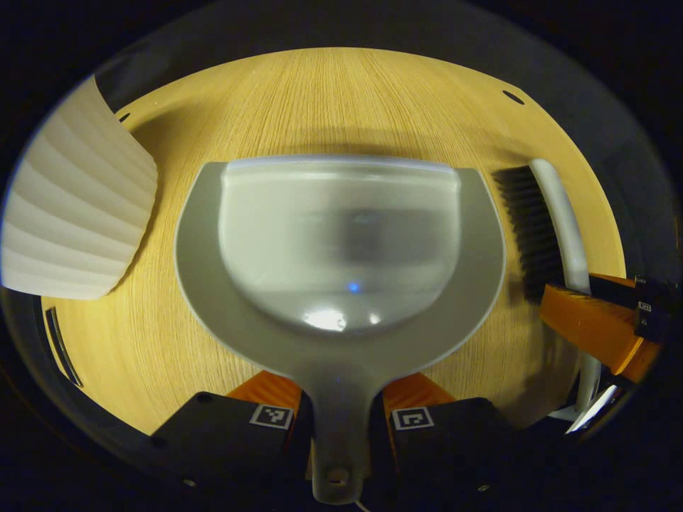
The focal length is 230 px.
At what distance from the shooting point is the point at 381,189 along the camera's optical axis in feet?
0.475

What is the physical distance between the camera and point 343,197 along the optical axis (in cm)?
14.4

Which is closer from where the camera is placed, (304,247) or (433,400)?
(433,400)

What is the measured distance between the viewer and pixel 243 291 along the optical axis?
0.135m

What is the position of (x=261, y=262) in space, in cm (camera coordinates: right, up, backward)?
(-5.1, -0.5, -14.0)

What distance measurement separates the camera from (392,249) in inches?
5.64

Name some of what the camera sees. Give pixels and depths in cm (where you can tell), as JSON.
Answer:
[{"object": "pale grey dustpan", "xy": [340, 235], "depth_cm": 14.3}, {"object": "white ribbed garbage bin", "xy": [76, 213]}, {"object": "broom", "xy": [550, 213]}, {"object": "wooden desktop", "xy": [326, 93]}]

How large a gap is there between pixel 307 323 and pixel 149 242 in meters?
0.166

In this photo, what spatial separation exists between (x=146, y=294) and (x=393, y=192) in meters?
0.224

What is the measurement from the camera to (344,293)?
139mm

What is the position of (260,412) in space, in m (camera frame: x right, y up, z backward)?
(-0.030, -0.066, -0.061)

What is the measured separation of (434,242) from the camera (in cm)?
14.4

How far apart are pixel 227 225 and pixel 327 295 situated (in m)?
0.087

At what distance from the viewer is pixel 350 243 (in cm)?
14.3

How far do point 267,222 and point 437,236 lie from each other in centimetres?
11.4

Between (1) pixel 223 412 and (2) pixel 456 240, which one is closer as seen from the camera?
(1) pixel 223 412

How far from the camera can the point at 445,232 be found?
145 mm
